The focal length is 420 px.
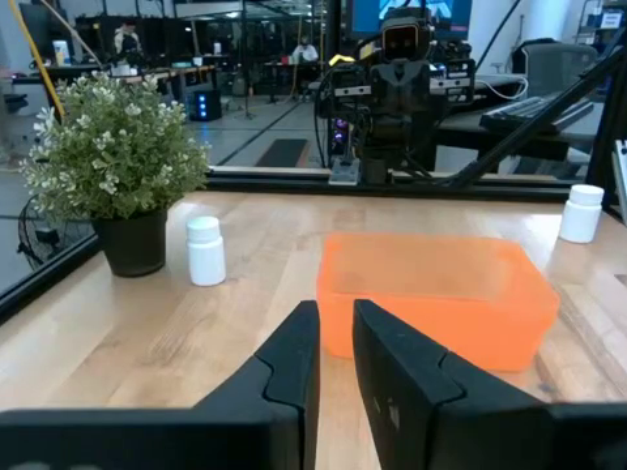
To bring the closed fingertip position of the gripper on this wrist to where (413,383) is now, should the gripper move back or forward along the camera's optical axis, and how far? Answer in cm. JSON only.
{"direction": "back", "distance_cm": 4.4}

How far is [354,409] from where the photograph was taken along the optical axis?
30.5cm

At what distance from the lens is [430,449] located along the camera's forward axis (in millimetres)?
61

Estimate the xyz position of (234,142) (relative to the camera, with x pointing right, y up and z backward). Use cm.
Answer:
(-67.4, 78.1, -356.7)

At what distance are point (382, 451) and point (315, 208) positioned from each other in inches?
23.60

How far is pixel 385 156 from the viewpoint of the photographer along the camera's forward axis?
2.376 ft

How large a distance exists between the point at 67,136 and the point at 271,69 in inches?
164.22

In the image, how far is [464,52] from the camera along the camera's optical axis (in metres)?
0.54

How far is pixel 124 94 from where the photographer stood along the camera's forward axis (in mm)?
410

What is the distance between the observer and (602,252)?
538 millimetres

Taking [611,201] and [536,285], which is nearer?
[536,285]

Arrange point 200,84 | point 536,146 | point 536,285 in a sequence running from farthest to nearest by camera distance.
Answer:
point 200,84, point 536,146, point 536,285

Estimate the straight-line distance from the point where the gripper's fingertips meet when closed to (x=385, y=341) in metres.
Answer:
0.03

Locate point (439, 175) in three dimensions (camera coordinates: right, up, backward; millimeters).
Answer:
(230, 109, -786)

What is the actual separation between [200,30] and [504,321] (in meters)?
4.40

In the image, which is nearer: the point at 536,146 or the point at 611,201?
the point at 611,201

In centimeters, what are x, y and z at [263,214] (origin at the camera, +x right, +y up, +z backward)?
(-7.9, 3.1, -65.4)

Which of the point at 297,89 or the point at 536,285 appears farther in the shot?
the point at 297,89

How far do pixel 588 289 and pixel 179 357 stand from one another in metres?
0.42

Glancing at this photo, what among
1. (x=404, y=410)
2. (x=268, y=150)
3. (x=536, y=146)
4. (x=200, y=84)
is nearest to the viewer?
(x=404, y=410)

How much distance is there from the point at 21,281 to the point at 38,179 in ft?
0.41

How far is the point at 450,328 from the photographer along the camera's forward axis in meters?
0.33

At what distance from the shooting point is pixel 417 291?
0.44 meters

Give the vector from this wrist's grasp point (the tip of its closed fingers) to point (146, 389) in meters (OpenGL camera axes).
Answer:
(-0.132, -0.098, -0.204)

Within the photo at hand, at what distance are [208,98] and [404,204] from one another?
3.87 meters

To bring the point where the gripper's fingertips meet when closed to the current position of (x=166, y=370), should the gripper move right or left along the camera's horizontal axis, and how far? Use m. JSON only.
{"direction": "left", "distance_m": 0.124}

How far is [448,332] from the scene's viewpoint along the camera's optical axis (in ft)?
1.07
